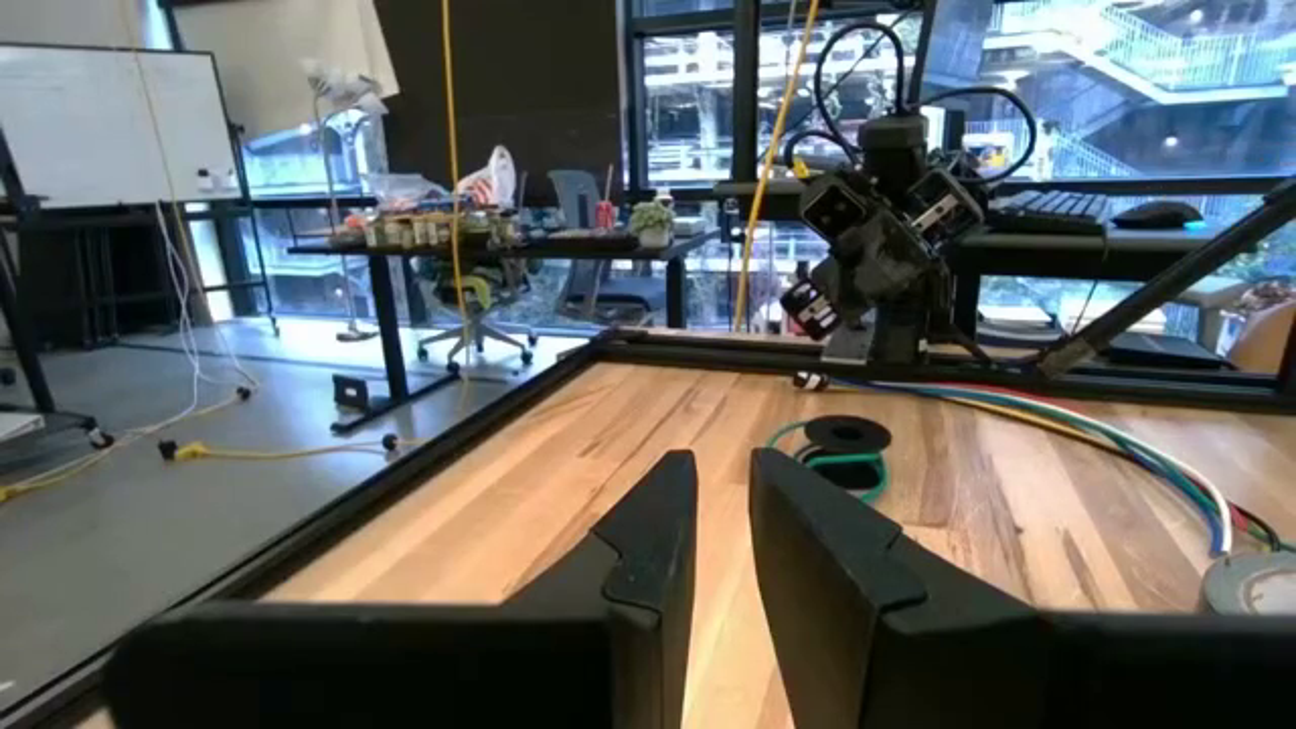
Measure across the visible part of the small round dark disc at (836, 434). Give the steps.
True span ~ 6.4 cm
Endpoints: (806, 434), (889, 434)
Span in pixels = 889 - 806 = 83 px
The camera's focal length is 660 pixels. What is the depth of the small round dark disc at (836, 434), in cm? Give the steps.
Depth = focal length * true span / span in pixels = 660 * 6.4 / 83 = 50.9 cm
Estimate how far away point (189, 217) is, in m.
4.256
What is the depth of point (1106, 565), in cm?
40.4
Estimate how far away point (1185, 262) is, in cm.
61.5
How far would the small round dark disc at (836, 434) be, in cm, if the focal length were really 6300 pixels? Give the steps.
Depth = focal length * true span / span in pixels = 6300 * 6.4 / 83 = 485.8 cm
